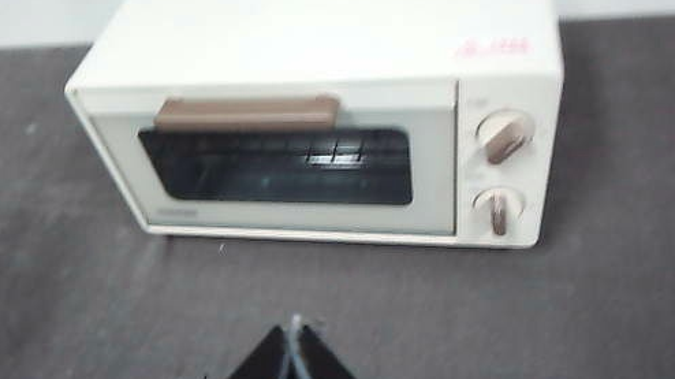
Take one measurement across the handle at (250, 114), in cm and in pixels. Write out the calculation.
Actual span ≈ 13.0 cm
Edges: (156, 116), (336, 113)
Span in the image = √((336 − 156)² + (116 − 113)²) = 180 px
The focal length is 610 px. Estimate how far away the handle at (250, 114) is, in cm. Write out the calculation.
Distance from the camera = focal length × actual span / span in the image = 610 × 13.0 / 180 = 44.1 cm
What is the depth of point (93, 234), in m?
0.643
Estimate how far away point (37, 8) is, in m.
0.886
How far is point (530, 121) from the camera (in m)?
0.409
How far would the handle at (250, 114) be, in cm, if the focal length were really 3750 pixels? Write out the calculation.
Distance from the camera = focal length × actual span / span in the image = 3750 × 13.0 / 180 = 270.8 cm
